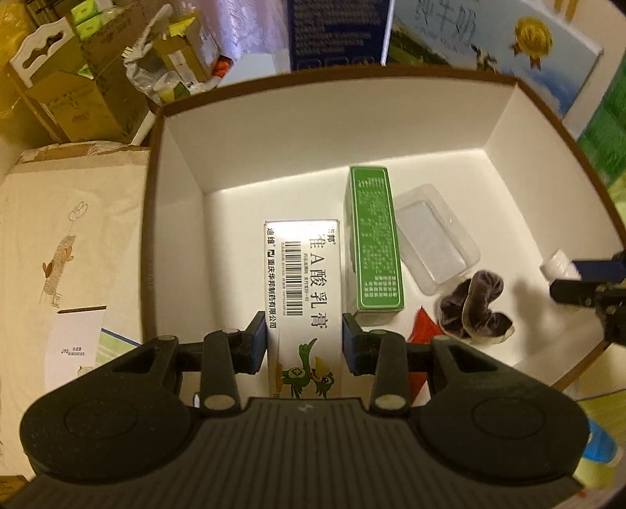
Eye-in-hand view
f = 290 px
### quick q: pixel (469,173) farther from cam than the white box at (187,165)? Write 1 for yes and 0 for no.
1

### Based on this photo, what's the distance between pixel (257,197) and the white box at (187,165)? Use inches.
2.7

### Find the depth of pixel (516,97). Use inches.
7.3

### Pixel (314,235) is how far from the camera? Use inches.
5.4

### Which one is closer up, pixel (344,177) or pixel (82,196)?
pixel (344,177)

